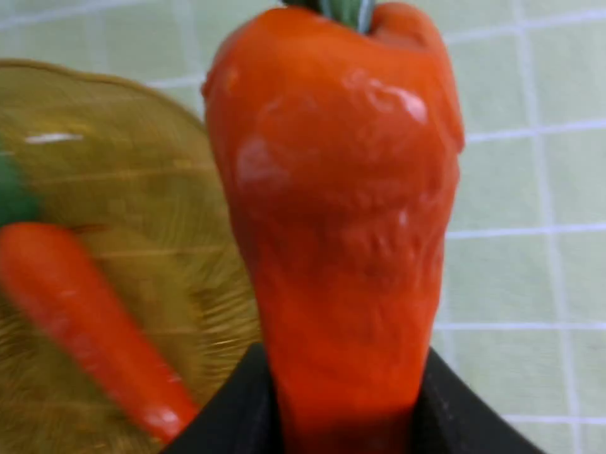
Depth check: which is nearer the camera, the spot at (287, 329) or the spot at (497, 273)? The spot at (287, 329).
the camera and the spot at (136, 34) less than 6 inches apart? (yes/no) No.
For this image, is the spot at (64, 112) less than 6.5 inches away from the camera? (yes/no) No.
